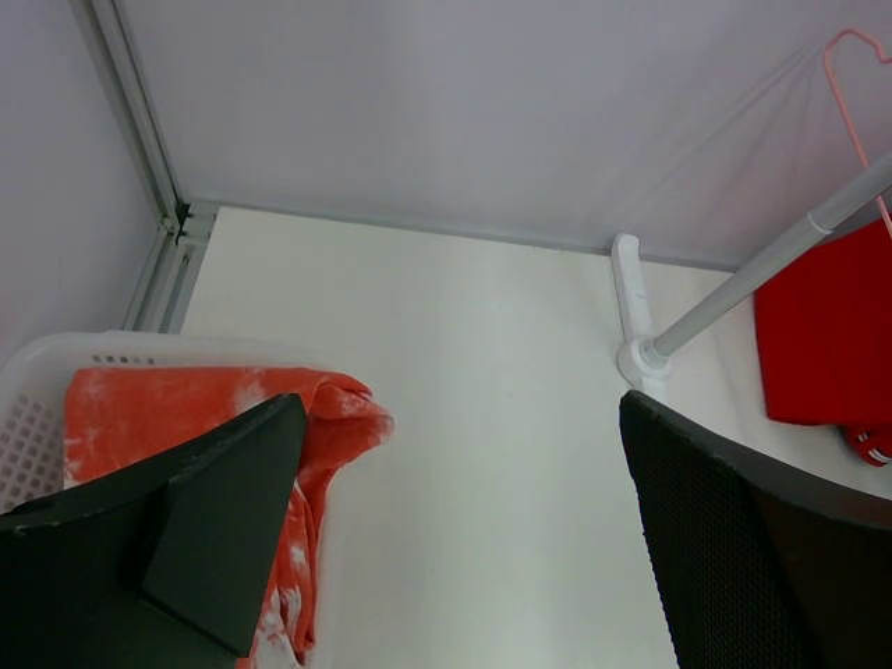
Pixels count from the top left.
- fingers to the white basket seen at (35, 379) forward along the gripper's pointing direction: 159 millimeters
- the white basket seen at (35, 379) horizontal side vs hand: left
